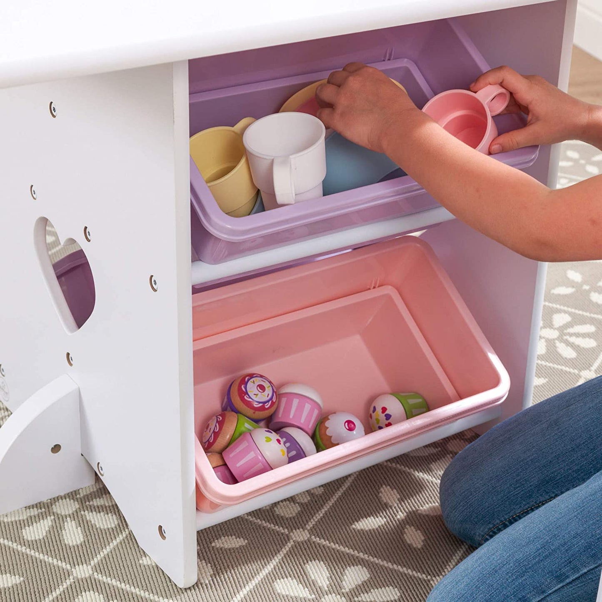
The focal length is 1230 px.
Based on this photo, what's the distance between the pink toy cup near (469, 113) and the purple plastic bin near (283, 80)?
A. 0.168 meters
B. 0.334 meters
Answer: A. 0.168 meters
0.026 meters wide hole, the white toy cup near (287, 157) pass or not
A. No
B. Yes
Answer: A. No
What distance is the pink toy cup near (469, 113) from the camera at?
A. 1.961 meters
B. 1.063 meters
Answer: B. 1.063 meters
